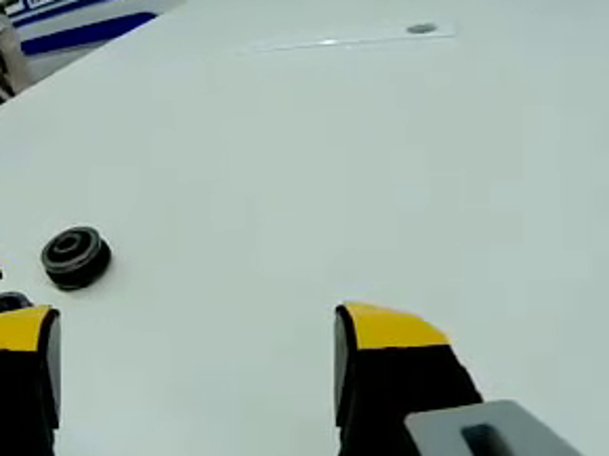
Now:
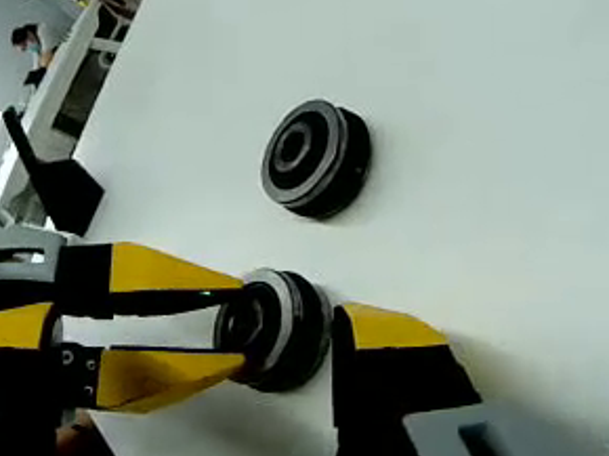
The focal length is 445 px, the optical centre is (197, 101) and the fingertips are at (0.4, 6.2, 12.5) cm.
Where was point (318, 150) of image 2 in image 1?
[79, 250]
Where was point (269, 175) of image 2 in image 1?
[48, 249]
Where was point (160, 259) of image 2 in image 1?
out of view
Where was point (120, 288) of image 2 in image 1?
out of view
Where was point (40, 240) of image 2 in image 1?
out of view
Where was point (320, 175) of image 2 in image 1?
[72, 261]
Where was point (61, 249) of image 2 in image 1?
out of view
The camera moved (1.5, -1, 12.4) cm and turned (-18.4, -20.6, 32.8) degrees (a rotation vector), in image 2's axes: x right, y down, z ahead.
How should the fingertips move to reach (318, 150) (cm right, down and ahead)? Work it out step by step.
In image 1: (79, 250)
Lens distortion: too large to triangulate
Depth by eye ≈ 14.9 cm
Right of the camera ≈ 4.2 cm
Down from the camera ≈ 1.7 cm
From the fingertips = (right, down, depth) - fingertips = (4.2, 1.7, 14.9) - (0.4, 6.2, 12.5) = (3.8, -4.5, 2.4) cm
Would closing now pinch that exact spot? no
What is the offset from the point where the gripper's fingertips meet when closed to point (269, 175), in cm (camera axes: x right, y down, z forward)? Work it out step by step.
In image 1: (48, 249)
Lens distortion: too large to triangulate
Depth by eye ≈ 16.8 cm
Right of the camera = (x - centre x) · depth / focal length = (269 - 197) · 16.8 / 445 = 2.7 cm
Down from the camera = (y - centre y) · depth / focal length = (175 - 101) · 16.8 / 445 = 2.8 cm
From the fingertips = (right, down, depth) - fingertips = (2.7, 2.8, 16.8) - (0.4, 6.2, 12.5) = (2.3, -3.4, 4.3) cm
Would closing now pinch that exact spot? no
